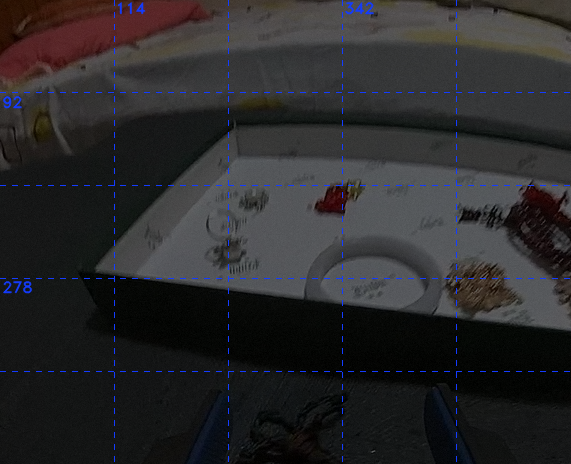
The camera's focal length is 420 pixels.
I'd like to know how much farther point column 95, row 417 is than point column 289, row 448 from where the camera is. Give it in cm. 3.2
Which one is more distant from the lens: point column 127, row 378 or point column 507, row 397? point column 127, row 378
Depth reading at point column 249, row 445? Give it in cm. 14.4
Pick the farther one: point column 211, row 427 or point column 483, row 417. point column 483, row 417
